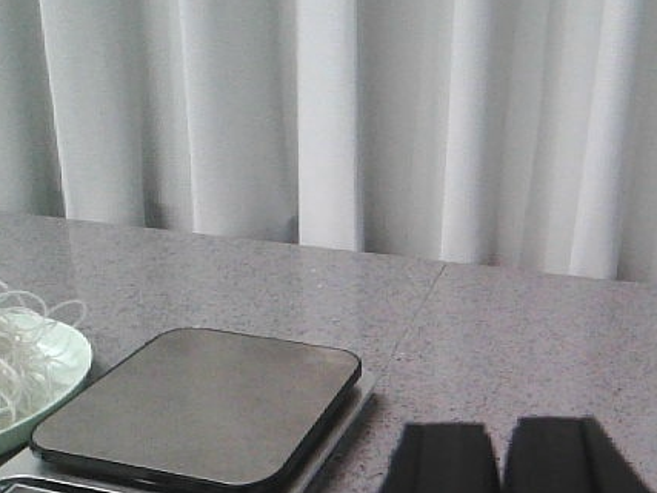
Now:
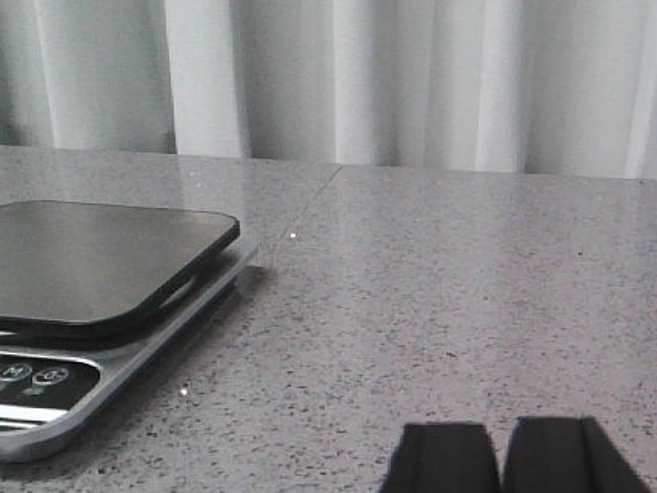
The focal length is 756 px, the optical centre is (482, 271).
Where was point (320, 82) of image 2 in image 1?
[431, 185]
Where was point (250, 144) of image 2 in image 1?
[364, 234]
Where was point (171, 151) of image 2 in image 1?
[294, 240]
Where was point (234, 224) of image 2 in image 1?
[357, 364]
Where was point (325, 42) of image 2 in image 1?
[437, 151]
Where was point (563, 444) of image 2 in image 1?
on the gripper
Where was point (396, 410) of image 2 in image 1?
out of view
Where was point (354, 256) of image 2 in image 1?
[456, 383]
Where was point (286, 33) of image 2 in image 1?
[403, 141]
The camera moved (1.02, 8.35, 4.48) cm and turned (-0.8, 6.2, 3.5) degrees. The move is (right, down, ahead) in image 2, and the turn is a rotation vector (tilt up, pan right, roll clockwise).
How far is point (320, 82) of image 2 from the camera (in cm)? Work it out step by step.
Match in image 1: (431, 185)
Lens distortion: small
Without the rotation = (431, 185) rotated by (0.8, -6.2, -3.5) degrees = (342, 179)
Parallax in y = 179 − 82 = 97 px
Pixels from centre = 179 − 271 = -92 px
Depth = (focal length × move down − pixels from centre × move ahead) ÷ parallax = (756 × 8.35 − (-92) × 4.48) ÷ 97 = (6312.6 − (-412.16)) ÷ 97 = 6724.76 ÷ 97 = 69.3 cm
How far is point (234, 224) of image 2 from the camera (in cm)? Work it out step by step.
Match in image 1: (357, 364)
Lens distortion: small
Without the rotation = (357, 364) rotated by (0.8, -6.2, -3.5) degrees = (277, 366)
Parallax in y = 366 − 224 = 142 px
Pixels from centre = 366 − 271 = 95 px
Depth = (focal length × move down − pixels from centre × move ahead) ÷ parallax = (756 × 8.35 − 95 × 4.48) ÷ 142 = (6312.6 − 425.6) ÷ 142 = 5887 ÷ 142 = 41.5 cm
